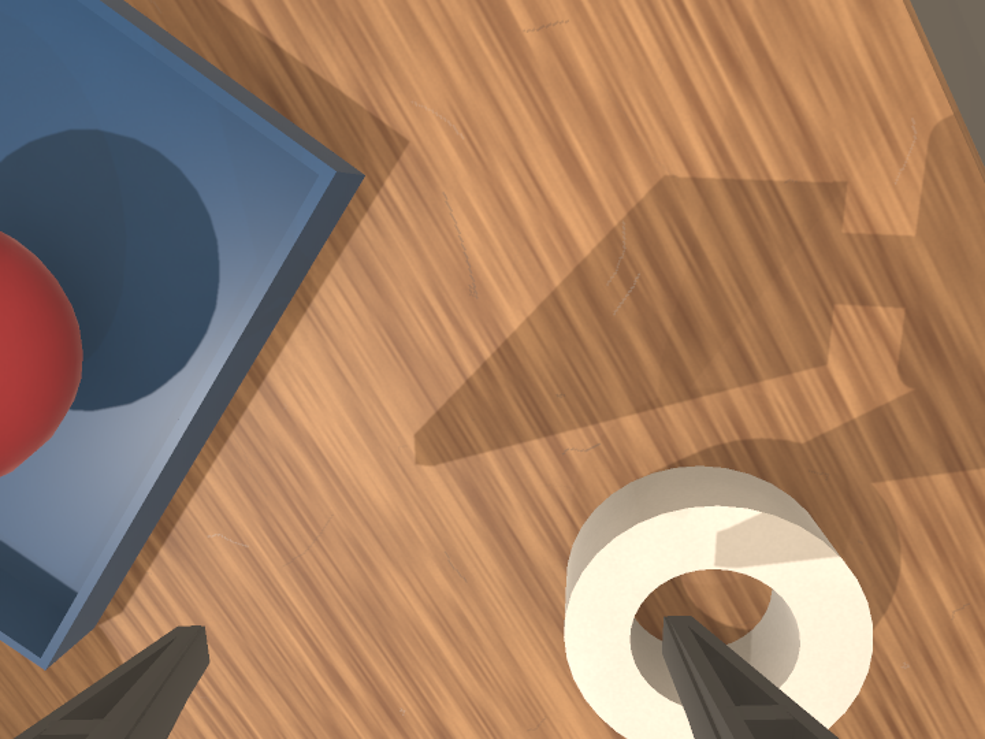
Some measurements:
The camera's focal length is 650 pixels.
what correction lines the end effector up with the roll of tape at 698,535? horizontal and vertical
right 4.8 cm / up 1.0 cm

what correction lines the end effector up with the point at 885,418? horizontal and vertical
right 8.9 cm / up 2.8 cm

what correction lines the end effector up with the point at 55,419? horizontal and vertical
left 7.5 cm / up 2.9 cm

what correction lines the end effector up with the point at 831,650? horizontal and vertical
right 7.4 cm / down 1.3 cm

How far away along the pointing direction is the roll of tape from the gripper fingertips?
approximately 1.7 cm

